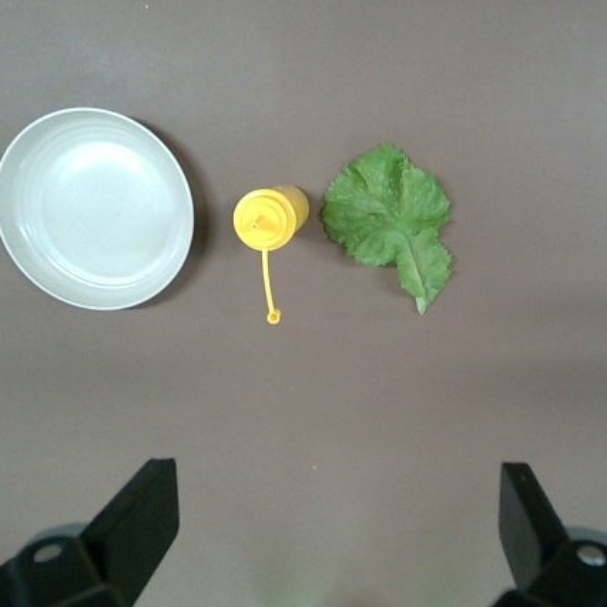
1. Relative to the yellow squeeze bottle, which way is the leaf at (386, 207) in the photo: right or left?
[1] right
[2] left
1
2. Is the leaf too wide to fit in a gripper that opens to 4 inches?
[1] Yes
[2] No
1
